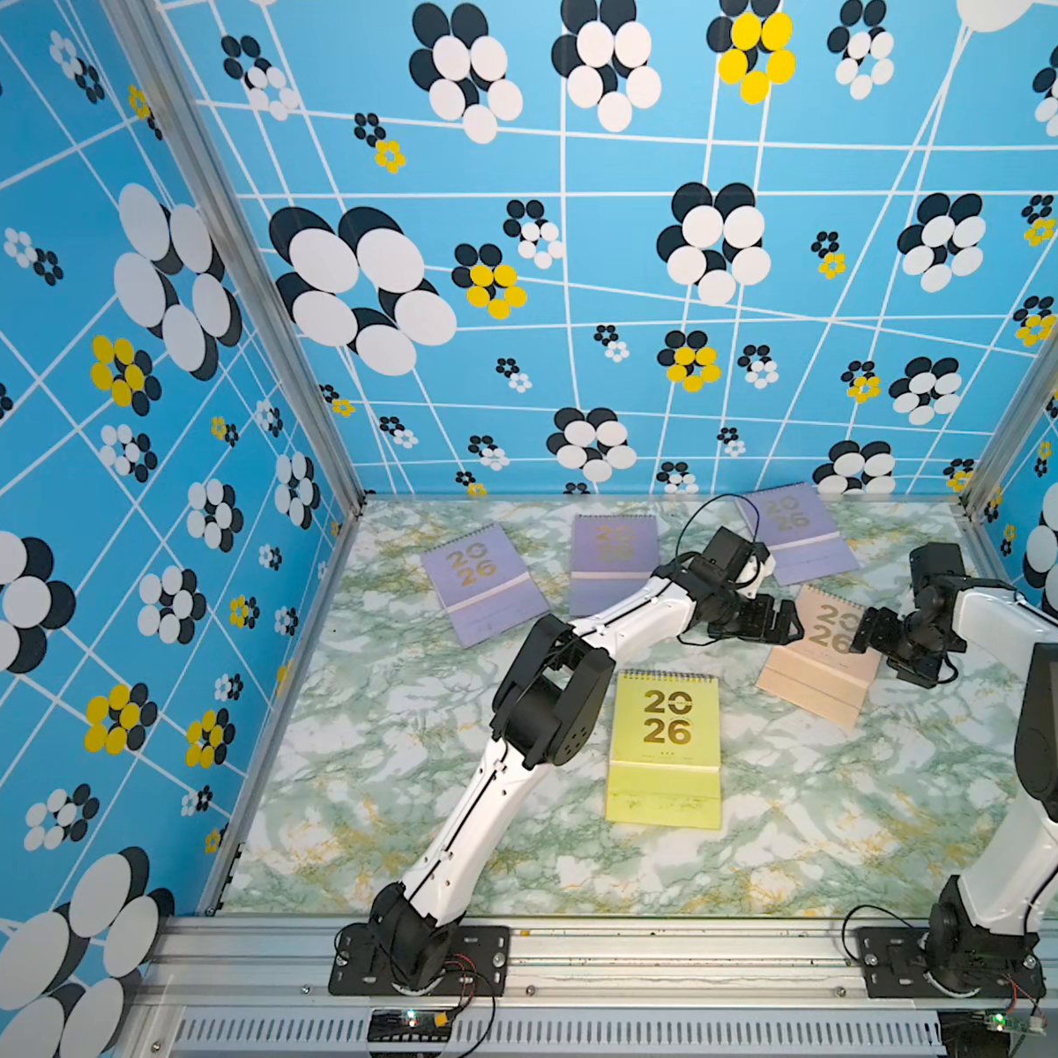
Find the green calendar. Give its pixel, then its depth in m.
(665, 750), 0.896 m
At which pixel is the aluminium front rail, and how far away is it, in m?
(579, 988), 0.744 m
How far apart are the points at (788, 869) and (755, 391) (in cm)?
73.0
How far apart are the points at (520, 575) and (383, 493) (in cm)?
36.4
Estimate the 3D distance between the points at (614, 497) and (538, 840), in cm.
63.8
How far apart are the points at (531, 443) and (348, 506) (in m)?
0.387
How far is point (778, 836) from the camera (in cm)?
84.2
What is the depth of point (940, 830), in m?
0.851
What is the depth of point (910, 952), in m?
0.752
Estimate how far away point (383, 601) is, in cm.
108.4
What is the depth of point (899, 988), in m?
0.733
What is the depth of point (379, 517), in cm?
120.0
